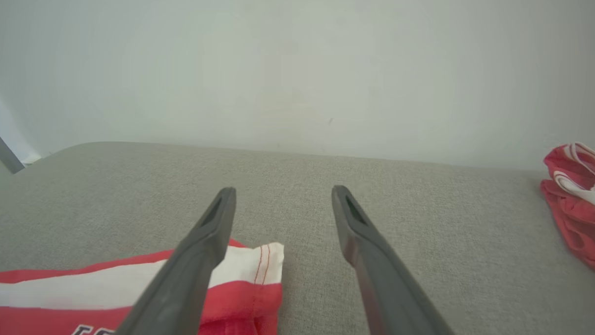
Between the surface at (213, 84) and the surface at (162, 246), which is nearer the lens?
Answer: The closer one is the surface at (162, 246).
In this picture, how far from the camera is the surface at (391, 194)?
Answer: About 28.1 cm from the camera.
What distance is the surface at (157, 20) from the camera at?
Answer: Estimated at 48.0 cm.
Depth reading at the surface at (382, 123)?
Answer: Around 47.5 cm.
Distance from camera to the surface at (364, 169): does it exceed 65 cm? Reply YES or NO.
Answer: NO
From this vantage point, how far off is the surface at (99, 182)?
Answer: Looks like 32.5 cm.
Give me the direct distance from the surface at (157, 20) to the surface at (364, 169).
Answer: About 48.8 cm, straight-line.
